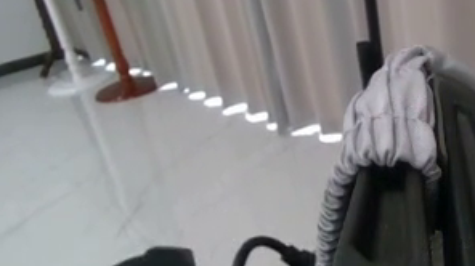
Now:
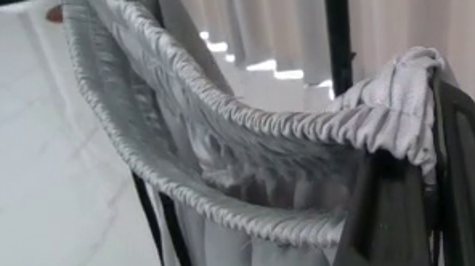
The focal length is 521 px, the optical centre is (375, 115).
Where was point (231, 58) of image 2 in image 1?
[273, 126]
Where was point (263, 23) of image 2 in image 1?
[302, 89]
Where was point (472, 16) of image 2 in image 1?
out of view
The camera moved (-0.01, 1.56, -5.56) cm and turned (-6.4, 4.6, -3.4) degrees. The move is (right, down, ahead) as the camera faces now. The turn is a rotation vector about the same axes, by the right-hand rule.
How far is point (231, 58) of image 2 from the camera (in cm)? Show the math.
Same point in image 1: (273, 126)
Lens distortion: small
Without the rotation = (273, 126) rotated by (6.4, -4.6, 3.4) degrees = (229, 60)
Shift in x = 229 - 231 = -2 px, too small to triangulate
Estimated depth: about 236.0 cm
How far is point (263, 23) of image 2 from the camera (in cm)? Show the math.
Same point in image 1: (302, 89)
Lens distortion: small
Without the rotation = (302, 89) rotated by (6.4, -4.6, 3.4) degrees = (261, 24)
Shift in x = 261 - 263 = -2 px, too small to triangulate
Estimated depth: about 221.8 cm
